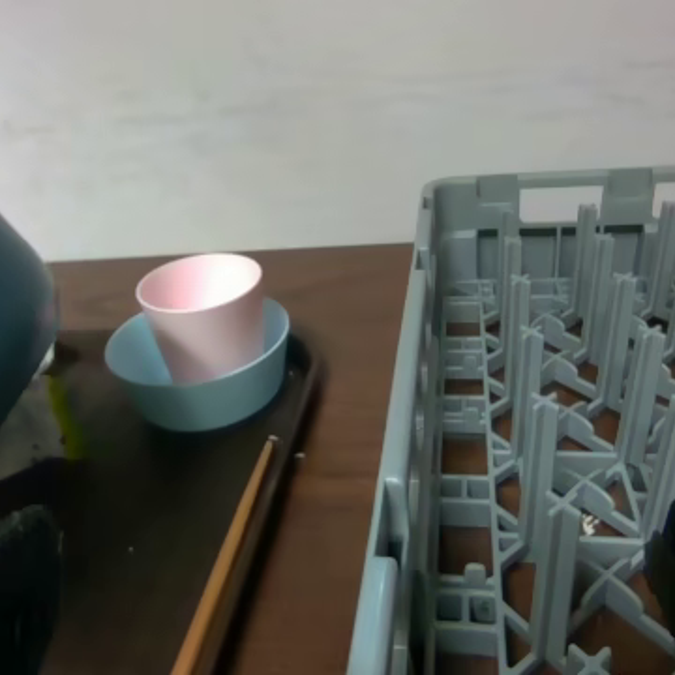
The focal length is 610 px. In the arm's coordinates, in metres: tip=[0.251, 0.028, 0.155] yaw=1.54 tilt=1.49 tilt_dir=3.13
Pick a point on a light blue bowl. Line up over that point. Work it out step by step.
Light blue bowl: at (194, 383)
Going straight down, the gripper lands: below the picture
Gap right in the picture ≈ -0.105 m
Gap up in the picture ≈ 0.224 m
Picture right, in the arm's axes = (cos(yaw), sin(yaw)) = (cos(1.54), sin(1.54)) = (0.031, 1.000)
Picture up, in the arm's axes = (-sin(yaw), cos(yaw)) = (-1.000, 0.031)
Move = gap right × picture right + gap up × picture up = -0.105 × (0.031, 1.000) + 0.224 × (-1.000, 0.031) = (-0.227, -0.098) m
Target = tip + move = (0.251, 0.028) + (-0.227, -0.098) = (0.024, -0.070) m
Length of the move = √((-0.227)² + (-0.098)²) = 0.247 m
Lined up before moving (within 0.02 m)? 0.247 ≥ 0.02, so no
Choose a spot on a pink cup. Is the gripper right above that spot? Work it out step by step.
Pink cup: at (205, 312)
Going straight down, the gripper lands: below the picture
Gap right in the picture ≈ -0.091 m
Gap up in the picture ≈ 0.235 m
Picture right, in the arm's axes = (cos(yaw), sin(yaw)) = (cos(1.54), sin(1.54)) = (0.031, 1.000)
Picture up, in the arm's axes = (-sin(yaw), cos(yaw)) = (-1.000, 0.031)
Move = gap right × picture right + gap up × picture up = -0.091 × (0.031, 1.000) + 0.235 × (-1.000, 0.031) = (-0.238, -0.084) m
Target = tip + move = (0.251, 0.028) + (-0.238, -0.084) = (0.013, -0.056) m
Length of the move = √((-0.238)² + (-0.084)²) = 0.252 m
Lined up (within 0.02 m)? 0.252 ≥ 0.02, so no
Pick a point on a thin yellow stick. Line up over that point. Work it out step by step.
Thin yellow stick: at (231, 552)
Going straight down, the gripper lands: below the picture
Gap right in the picture ≈ -0.076 m
Gap up in the picture ≈ 0.135 m
Picture right, in the arm's axes = (cos(yaw), sin(yaw)) = (cos(1.54), sin(1.54)) = (0.031, 1.000)
Picture up, in the arm's axes = (-sin(yaw), cos(yaw)) = (-1.000, 0.031)
Move = gap right × picture right + gap up × picture up = -0.076 × (0.031, 1.000) + 0.135 × (-1.000, 0.031) = (-0.137, -0.072) m
Target = tip + move = (0.251, 0.028) + (-0.137, -0.072) = (0.114, -0.044) m
Length of the move = √((-0.137)² + (-0.072)²) = 0.155 m
Lined up before moving (within 0.02 m)? 0.155 ≥ 0.02, so no
